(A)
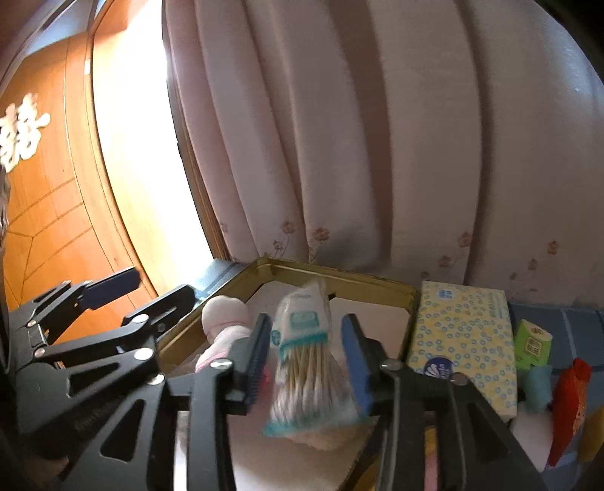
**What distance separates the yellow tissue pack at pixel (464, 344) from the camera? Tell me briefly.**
Close to 5.2 inches.

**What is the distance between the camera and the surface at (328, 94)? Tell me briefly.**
About 6.5 inches.

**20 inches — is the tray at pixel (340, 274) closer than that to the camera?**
yes

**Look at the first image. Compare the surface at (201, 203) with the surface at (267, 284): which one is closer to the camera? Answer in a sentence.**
The surface at (267, 284) sits closer.

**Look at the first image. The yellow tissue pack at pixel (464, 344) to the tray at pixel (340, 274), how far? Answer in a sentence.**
I get 5.9 inches.

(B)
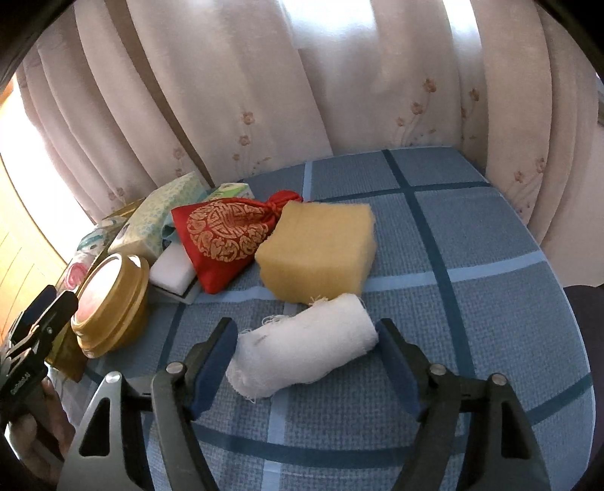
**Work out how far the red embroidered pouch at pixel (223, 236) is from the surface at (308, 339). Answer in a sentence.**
That's roughly 4.2 inches.

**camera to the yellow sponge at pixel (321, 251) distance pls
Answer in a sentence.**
The depth is 4.9 inches.

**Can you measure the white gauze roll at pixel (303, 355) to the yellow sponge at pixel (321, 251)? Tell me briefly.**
Roughly 2.2 inches in a straight line.

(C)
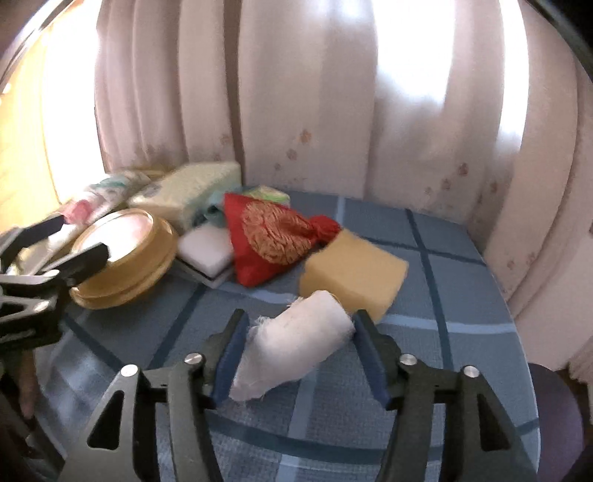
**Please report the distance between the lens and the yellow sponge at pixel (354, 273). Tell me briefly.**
Somewhere near 5.9 inches.

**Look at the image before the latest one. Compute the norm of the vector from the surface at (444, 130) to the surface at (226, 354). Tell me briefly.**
13.5 inches

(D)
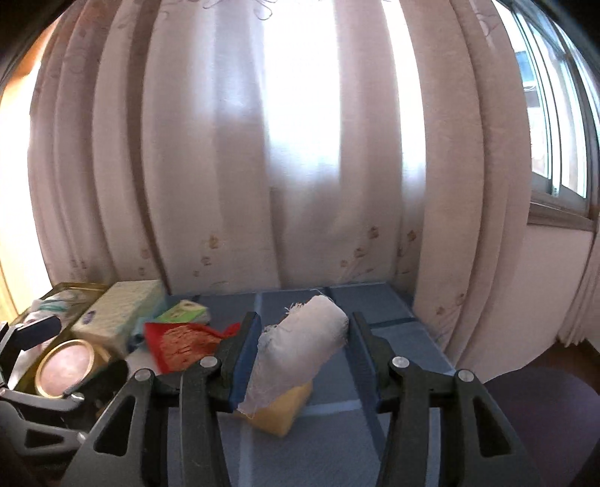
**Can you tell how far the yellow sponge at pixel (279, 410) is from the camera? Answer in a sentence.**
It's 5.2 inches away.

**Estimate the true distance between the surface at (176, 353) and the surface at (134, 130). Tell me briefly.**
Estimated: 12.3 inches.

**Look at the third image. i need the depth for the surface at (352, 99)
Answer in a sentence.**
I'd estimate 9.2 inches.

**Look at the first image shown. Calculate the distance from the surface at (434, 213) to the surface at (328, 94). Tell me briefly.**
Looks like 5.9 inches.

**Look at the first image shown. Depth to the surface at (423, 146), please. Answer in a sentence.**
The camera is 6.6 inches from the surface at (423, 146).

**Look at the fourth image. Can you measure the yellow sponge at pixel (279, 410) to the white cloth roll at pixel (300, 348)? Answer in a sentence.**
That's roughly 3.0 inches.

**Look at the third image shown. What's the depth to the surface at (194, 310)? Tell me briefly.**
6.4 inches from the camera.

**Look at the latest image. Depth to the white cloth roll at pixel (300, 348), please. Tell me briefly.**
Maybe 3.7 inches.

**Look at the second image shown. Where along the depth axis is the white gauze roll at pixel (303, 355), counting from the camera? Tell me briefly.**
3.8 inches, roughly.

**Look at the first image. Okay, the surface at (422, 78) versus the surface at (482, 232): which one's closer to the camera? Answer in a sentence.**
The surface at (422, 78) is nearer the lens.

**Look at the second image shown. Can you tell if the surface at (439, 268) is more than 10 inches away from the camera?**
no

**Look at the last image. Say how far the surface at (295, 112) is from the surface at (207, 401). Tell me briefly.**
Approximately 12.2 inches.

